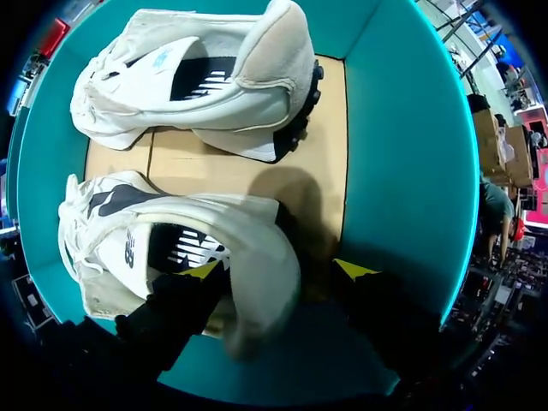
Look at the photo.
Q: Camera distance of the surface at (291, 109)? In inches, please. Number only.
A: 3.8
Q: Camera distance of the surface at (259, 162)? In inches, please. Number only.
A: 6.6
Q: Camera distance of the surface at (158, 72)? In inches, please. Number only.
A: 3.0
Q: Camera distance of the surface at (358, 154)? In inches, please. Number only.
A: 6.0
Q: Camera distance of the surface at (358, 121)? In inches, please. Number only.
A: 5.9
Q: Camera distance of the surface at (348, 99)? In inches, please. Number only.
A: 6.5
